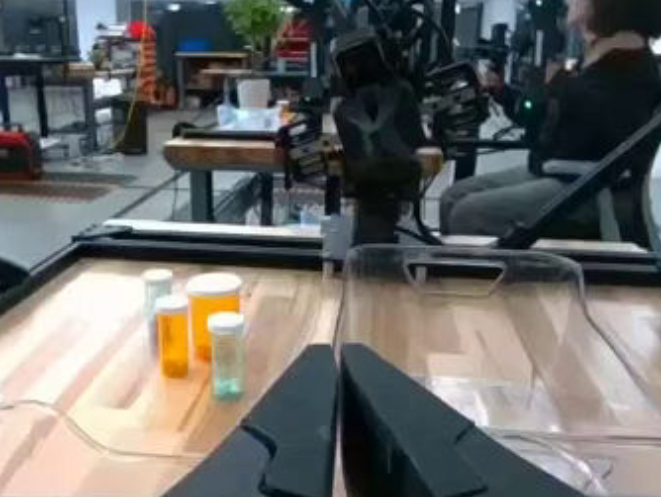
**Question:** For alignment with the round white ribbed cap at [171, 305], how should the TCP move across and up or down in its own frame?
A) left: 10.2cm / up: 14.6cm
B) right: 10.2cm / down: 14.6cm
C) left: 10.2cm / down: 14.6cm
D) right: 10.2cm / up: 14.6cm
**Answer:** C)

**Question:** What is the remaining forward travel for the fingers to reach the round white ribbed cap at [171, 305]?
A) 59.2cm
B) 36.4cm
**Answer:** B)

